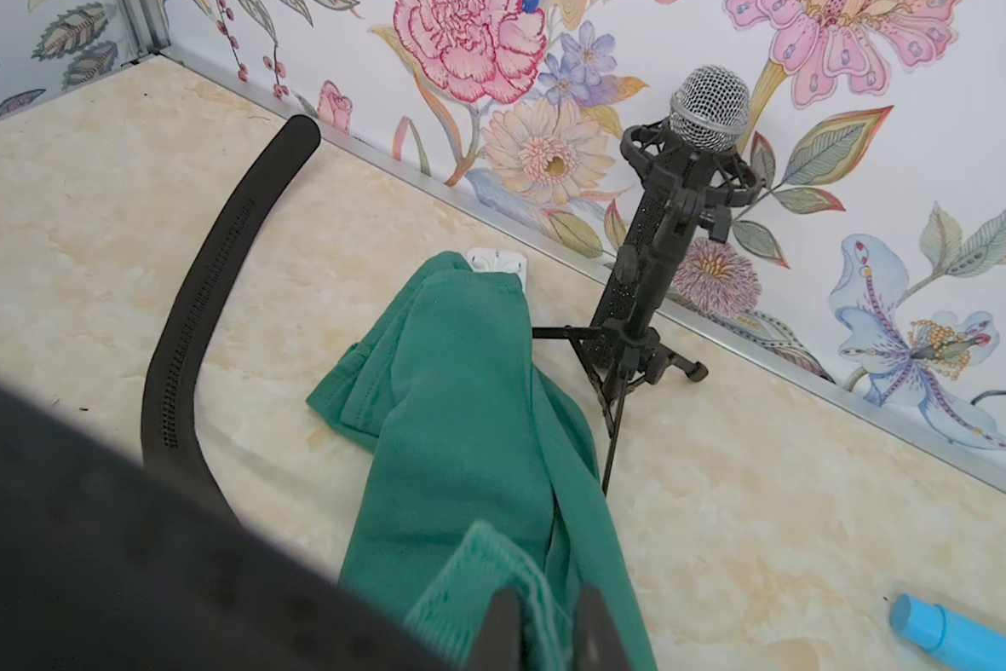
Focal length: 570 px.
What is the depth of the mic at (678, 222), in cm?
37.7
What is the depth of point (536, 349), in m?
0.487
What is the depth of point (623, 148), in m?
0.375
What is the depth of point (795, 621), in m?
0.380
